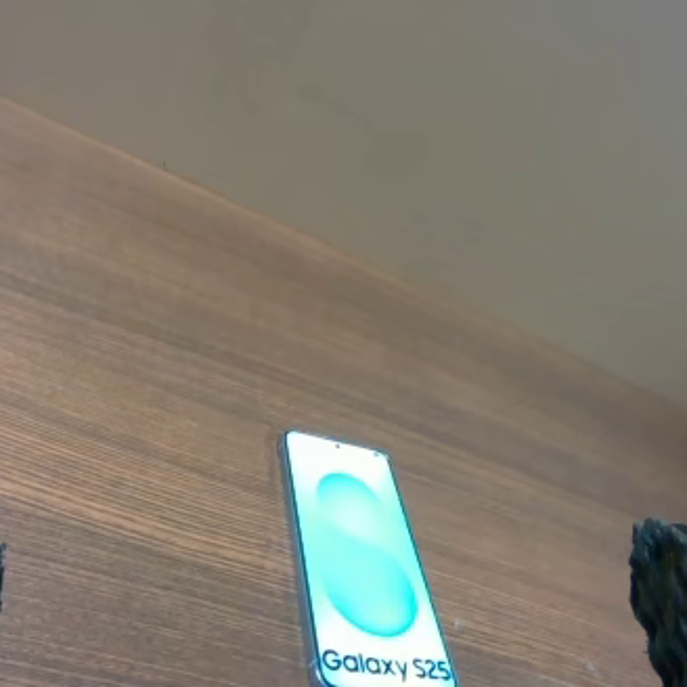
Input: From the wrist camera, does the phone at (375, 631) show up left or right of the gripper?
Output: right
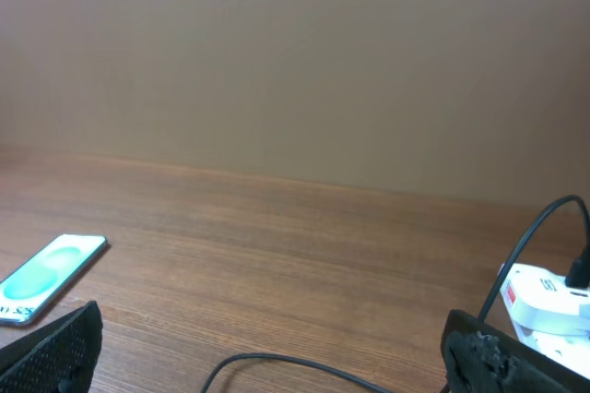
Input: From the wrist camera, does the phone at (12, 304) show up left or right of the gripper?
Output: left
